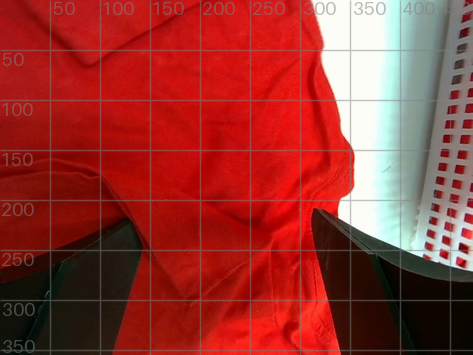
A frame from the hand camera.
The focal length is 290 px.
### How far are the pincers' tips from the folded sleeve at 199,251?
3 centimetres.

